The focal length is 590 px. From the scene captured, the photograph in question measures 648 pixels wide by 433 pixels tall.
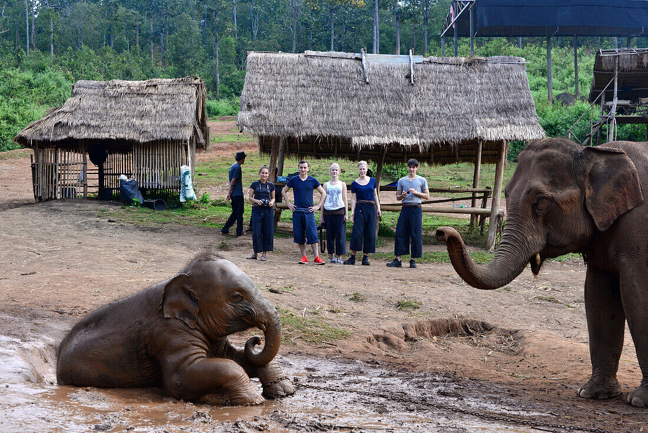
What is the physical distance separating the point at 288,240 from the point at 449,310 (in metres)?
6.78

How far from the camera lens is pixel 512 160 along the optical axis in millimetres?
27344

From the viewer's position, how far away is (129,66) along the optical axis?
4612cm

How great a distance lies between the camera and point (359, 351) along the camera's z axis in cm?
631

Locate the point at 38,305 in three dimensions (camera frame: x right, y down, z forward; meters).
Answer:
(-3.34, 1.04, 6.91)

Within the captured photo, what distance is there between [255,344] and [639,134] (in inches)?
966

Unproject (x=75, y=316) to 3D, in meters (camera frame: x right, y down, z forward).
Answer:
(-2.77, 1.12, 6.60)

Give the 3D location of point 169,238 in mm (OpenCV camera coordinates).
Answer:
(-3456, 496, 13250)

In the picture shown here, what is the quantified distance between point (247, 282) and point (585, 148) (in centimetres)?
283

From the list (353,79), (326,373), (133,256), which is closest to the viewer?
(326,373)

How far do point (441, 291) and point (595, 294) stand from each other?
4038 millimetres

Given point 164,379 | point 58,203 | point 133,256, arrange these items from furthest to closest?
point 58,203 → point 133,256 → point 164,379

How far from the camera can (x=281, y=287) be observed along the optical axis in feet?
27.7

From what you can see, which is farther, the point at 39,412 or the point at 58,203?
the point at 58,203

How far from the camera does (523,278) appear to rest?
1042cm

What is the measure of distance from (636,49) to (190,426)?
23804mm

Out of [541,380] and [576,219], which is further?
[541,380]

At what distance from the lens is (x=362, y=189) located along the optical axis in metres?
11.3

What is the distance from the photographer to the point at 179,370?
4262mm

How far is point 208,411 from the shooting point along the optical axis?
3.97 m

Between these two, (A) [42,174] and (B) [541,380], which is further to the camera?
(A) [42,174]

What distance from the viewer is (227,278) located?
4.38m

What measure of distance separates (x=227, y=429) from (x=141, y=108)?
54.0 ft
